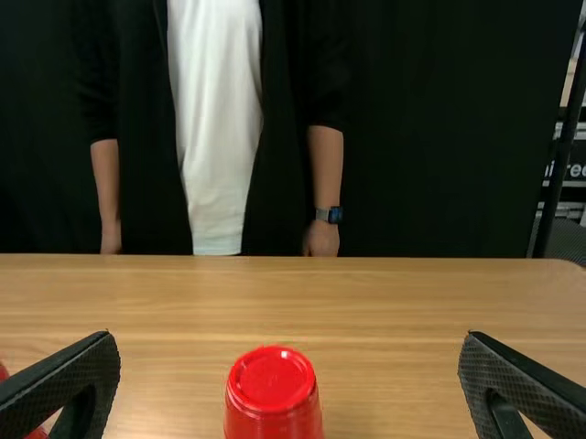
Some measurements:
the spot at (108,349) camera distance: 9 cm.
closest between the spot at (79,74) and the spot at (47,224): The spot at (79,74).
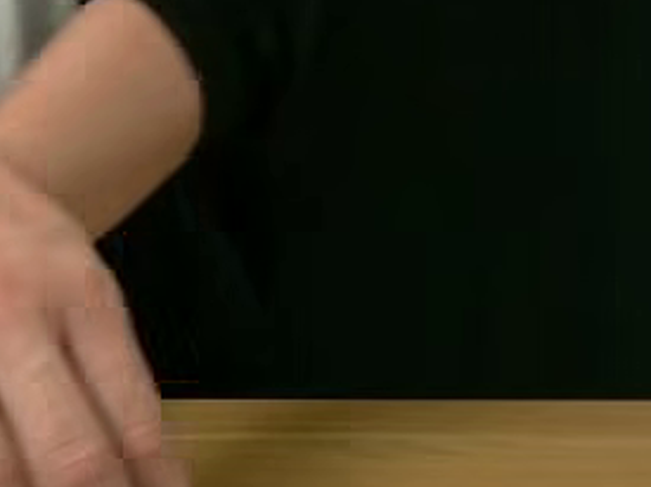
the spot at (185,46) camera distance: 40 cm.
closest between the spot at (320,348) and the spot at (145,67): The spot at (145,67).
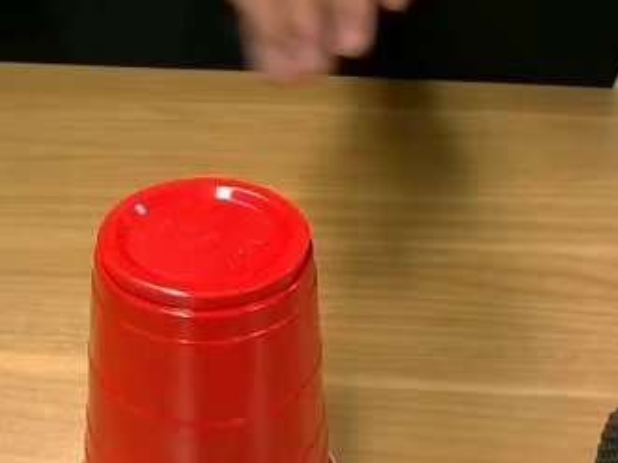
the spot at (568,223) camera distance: 44 cm.
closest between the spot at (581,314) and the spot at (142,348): The spot at (142,348).
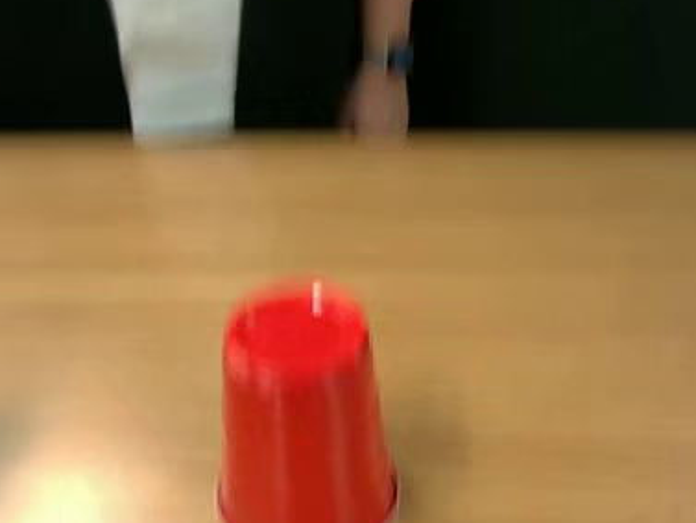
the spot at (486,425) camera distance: 41 cm.
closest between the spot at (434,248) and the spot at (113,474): The spot at (113,474).
